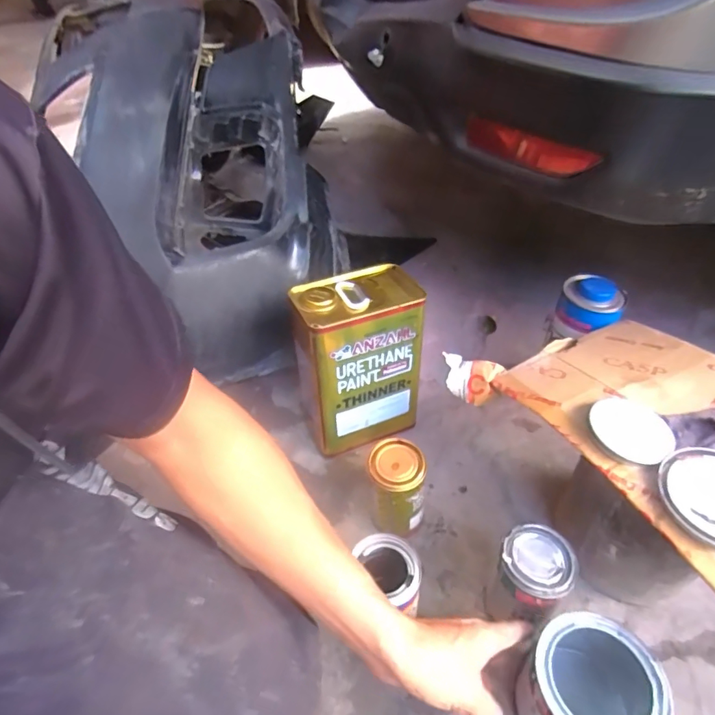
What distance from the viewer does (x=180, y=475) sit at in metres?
0.367

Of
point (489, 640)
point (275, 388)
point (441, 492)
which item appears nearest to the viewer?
point (489, 640)

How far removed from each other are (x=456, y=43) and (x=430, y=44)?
0.052 m

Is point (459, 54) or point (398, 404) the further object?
point (398, 404)

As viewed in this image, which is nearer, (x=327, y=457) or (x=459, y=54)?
(x=459, y=54)

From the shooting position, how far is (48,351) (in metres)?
0.238

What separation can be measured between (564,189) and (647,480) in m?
0.326

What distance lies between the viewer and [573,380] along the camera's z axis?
1.774ft

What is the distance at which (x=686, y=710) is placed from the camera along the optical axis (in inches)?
19.07

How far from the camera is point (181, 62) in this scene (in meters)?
0.800

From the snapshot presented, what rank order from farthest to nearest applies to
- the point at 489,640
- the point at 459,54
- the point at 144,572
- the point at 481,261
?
the point at 481,261 > the point at 459,54 > the point at 489,640 > the point at 144,572

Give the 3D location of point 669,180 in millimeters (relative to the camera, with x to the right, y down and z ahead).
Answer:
(317, -181, 482)

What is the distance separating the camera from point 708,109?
411 millimetres

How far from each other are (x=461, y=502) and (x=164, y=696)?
17.44 inches

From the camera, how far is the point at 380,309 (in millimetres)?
602

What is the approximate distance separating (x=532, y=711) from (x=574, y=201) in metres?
0.526

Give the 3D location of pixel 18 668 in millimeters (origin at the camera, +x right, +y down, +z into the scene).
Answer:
(-235, 215, 327)

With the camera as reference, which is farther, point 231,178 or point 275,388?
point 231,178

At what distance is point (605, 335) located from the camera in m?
0.607

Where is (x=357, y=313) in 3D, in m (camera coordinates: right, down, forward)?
(0.000, -0.056, 0.599)

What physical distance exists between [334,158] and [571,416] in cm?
124.6

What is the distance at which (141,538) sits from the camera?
38.4cm

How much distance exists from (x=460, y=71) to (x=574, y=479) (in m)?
0.532
